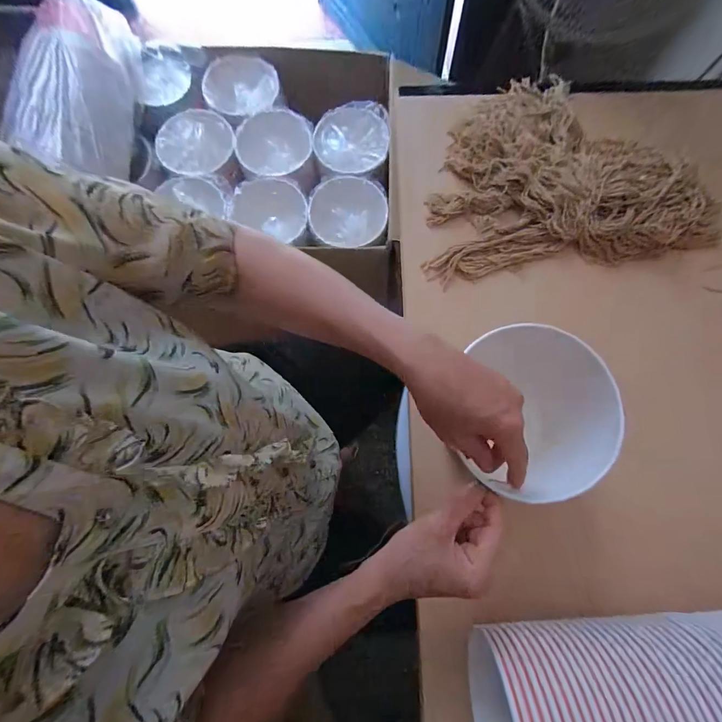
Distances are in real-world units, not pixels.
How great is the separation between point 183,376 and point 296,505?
0.751 ft

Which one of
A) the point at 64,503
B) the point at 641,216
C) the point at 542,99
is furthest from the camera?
the point at 542,99

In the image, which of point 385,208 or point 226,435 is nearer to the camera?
point 226,435

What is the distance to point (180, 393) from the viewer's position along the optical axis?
24.0cm

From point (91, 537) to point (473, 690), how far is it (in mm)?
425

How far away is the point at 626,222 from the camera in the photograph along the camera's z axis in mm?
473

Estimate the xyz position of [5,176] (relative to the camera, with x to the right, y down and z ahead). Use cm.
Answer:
(-18.2, -9.4, 20.1)

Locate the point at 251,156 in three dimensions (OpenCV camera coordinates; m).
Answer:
(-0.230, -0.434, 0.809)

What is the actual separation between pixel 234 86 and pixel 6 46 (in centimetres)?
63.6

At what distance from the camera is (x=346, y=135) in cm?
83.6

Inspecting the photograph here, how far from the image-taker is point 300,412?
1.719 ft

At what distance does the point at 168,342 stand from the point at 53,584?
0.497ft

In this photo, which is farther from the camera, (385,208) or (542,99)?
(385,208)

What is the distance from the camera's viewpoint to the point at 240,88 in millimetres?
877

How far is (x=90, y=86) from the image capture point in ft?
2.516

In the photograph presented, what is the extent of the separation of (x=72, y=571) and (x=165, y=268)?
0.192 meters

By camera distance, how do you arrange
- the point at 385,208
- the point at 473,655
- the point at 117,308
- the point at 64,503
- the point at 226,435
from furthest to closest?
the point at 385,208 > the point at 473,655 > the point at 226,435 > the point at 117,308 > the point at 64,503

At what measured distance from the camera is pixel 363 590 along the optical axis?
0.977 feet

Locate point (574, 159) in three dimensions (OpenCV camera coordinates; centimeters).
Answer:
(29.6, -27.5, 49.5)

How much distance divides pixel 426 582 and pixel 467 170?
20.55 inches

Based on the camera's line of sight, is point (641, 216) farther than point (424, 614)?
No

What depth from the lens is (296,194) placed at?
0.769m

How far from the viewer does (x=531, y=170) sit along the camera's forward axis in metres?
0.501
